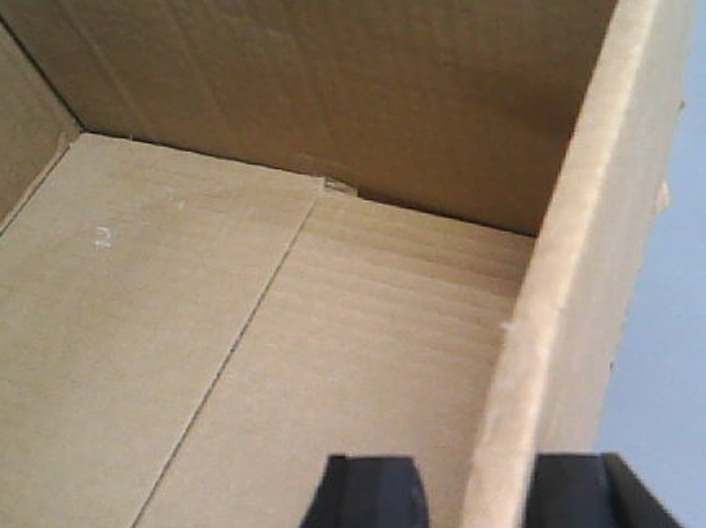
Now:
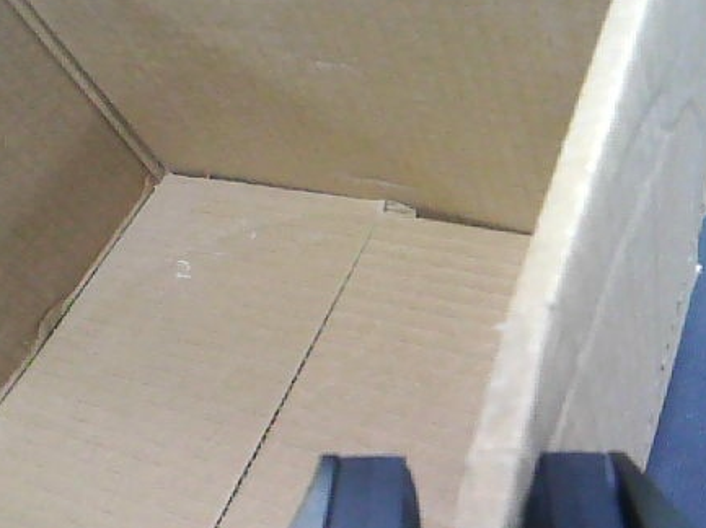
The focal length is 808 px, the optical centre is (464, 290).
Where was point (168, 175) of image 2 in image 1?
[85, 133]
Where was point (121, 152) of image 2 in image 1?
[36, 106]
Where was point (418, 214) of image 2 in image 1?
[359, 194]
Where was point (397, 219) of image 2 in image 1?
[337, 197]
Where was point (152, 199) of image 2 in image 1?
[66, 158]
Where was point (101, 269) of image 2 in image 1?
[12, 235]
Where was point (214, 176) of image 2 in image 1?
[141, 139]
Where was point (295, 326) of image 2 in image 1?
[231, 311]
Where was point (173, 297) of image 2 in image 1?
[94, 271]
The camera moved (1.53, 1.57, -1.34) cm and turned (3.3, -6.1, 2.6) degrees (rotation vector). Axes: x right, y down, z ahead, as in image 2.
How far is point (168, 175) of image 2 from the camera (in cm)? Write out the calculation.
In image 1: (85, 133)
Lens distortion: small
Corrected for the turn = (85, 133) rotated by (-3.3, 6.1, -2.6) degrees = (183, 201)
Disparity in y = 201 - 175 = 26 px
Pixels from centre = 201 - 290 = -89 px
Depth = (focal length * move down - pixels from centre * move ahead) / disparity = (808 * 1.57 - (-89) * (-1.34)) / 26 = (1268.56 - 119.26) / 26 = 1149.3 / 26 = 44.2 cm
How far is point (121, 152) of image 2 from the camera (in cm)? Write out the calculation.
In image 1: (36, 106)
Lens distortion: small
Corrected for the turn = (36, 106) rotated by (-3.3, 6.1, -2.6) degrees = (138, 179)
Disparity in y = 179 - 152 = 27 px
Pixels from centre = 179 - 290 = -111 px
Depth = (focal length * move down - pixels from centre * move ahead) / disparity = (808 * 1.57 - (-111) * (-1.34)) / 27 = (1268.56 - 148.74) / 27 = 1119.82 / 27 = 41.5 cm
